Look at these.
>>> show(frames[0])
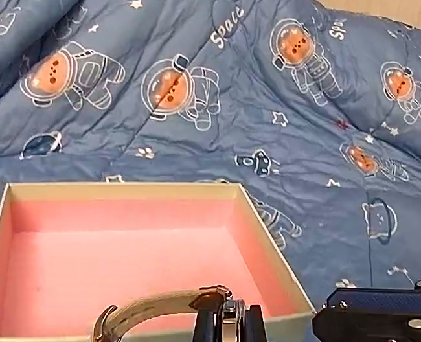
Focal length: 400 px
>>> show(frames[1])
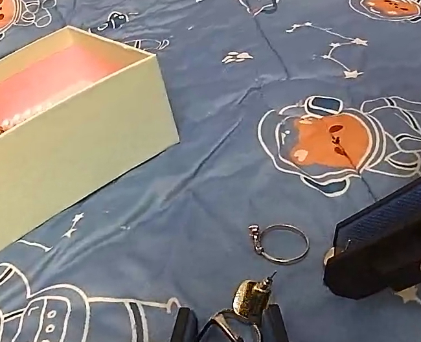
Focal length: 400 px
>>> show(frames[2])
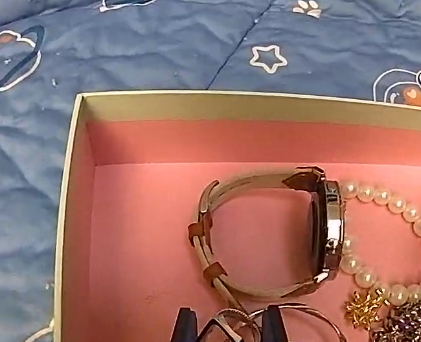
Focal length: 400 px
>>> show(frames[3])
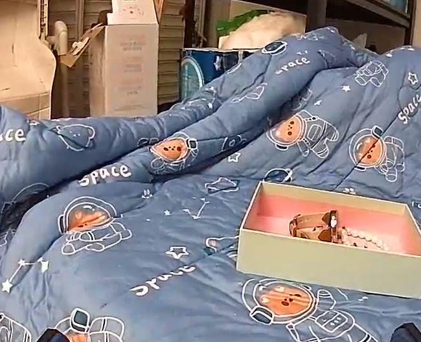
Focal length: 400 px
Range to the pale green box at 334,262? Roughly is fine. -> Approximately 37 centimeters.
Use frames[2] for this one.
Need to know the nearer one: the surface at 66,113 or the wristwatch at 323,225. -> The wristwatch at 323,225.
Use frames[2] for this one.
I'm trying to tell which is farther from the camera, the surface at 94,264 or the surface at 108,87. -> The surface at 108,87.
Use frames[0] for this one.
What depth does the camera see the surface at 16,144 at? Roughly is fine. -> Approximately 41 centimeters.
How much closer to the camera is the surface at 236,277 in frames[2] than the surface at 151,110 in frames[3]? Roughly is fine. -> 71 centimeters.
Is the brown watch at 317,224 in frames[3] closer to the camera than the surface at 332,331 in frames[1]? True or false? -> False.
